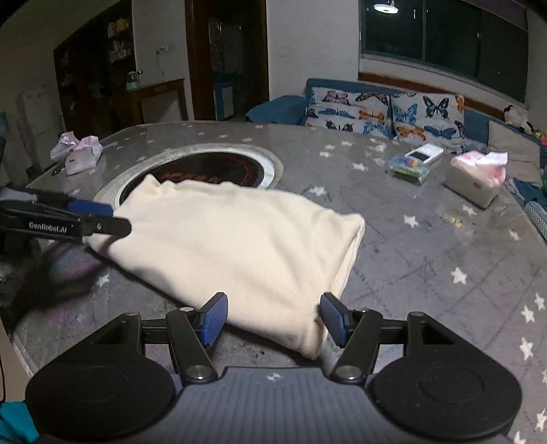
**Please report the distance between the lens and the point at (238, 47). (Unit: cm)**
Roughly 311 cm.

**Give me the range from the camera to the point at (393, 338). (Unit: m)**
I'd estimate 0.09 m.

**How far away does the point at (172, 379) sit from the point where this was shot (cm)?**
It's about 5 cm away.

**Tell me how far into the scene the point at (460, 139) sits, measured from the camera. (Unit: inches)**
The depth is 56 in.

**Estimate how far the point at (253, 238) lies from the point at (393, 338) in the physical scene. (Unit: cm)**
They're about 16 cm apart.

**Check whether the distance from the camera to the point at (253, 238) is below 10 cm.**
No.

